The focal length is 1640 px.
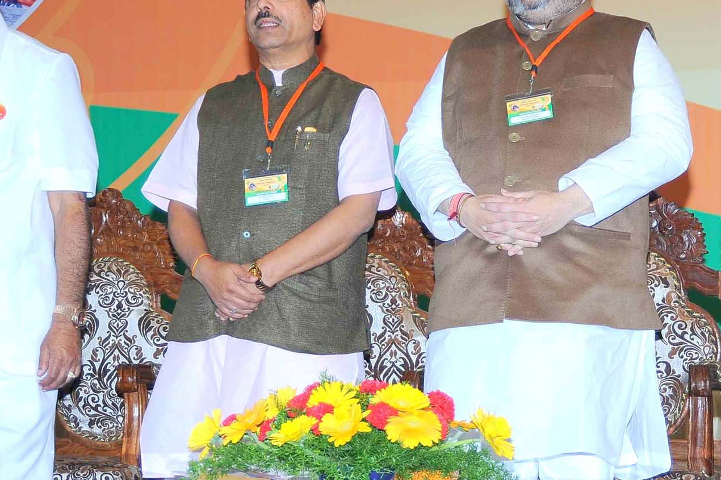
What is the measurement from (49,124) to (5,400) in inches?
26.3

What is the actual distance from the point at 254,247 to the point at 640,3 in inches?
106

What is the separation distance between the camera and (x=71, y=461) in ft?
14.9

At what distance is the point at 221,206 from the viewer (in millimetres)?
4047

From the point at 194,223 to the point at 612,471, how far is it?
1.22m

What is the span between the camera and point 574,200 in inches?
140

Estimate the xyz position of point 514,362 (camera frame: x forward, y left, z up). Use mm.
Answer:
(3591, -338, -268)

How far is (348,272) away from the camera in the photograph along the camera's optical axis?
399cm

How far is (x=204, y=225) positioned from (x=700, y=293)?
210 cm

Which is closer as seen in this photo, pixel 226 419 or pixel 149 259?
pixel 226 419

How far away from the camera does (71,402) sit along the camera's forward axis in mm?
5113

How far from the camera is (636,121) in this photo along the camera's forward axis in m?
3.70

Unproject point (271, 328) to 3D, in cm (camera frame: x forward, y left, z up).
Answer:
(386, 21, -21)

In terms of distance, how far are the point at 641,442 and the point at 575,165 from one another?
0.66 meters

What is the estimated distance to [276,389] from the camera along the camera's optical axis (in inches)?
151

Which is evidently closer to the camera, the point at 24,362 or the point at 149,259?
the point at 24,362

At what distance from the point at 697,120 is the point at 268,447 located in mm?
3287

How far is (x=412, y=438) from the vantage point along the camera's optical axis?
3096mm

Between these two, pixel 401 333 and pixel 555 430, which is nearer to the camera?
pixel 555 430

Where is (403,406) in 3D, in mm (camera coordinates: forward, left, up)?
(3171, -84, -321)

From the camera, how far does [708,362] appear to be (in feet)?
14.2
